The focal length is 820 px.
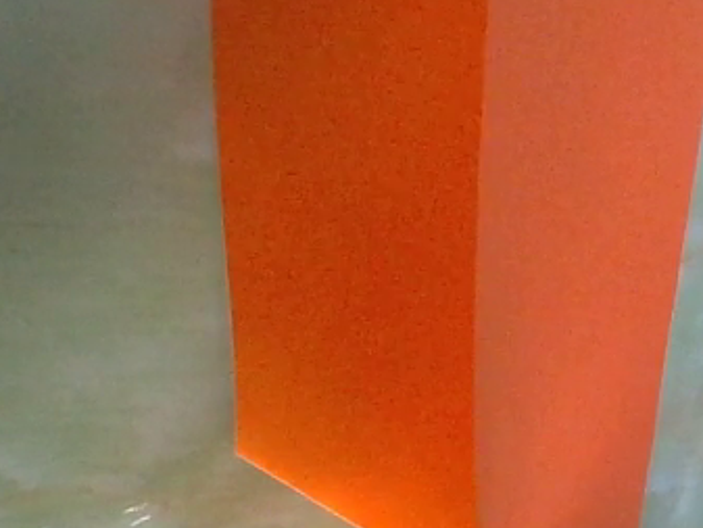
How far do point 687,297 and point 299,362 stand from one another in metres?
0.109

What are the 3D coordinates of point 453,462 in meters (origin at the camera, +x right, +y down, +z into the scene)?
(0.011, 0.021, 0.085)

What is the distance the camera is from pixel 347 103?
83mm

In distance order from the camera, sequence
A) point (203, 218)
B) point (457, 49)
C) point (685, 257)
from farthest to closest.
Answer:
1. point (685, 257)
2. point (203, 218)
3. point (457, 49)

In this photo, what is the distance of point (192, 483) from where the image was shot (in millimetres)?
103

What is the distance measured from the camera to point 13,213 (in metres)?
0.084

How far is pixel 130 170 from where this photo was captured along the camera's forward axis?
90 mm

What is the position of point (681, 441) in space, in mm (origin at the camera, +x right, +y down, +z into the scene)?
(79, 43, 187)

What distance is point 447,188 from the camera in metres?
0.078

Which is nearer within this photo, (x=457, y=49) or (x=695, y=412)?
(x=457, y=49)

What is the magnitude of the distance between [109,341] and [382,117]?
0.039 meters

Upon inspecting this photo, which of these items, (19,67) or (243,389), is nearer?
(19,67)

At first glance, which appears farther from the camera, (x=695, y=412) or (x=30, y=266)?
(x=695, y=412)

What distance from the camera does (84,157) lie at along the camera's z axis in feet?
0.285

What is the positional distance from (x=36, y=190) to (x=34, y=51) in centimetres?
1.3

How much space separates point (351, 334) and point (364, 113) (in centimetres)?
2.3

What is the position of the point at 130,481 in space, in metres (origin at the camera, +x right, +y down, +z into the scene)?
(-0.025, 0.025, 0.098)

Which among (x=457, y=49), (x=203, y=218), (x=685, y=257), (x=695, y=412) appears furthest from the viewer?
(x=695, y=412)

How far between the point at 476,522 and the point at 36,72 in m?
0.062

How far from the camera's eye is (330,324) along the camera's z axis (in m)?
0.091

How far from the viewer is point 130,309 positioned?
0.306 feet

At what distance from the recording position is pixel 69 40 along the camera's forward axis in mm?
84

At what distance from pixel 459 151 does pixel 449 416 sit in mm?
27
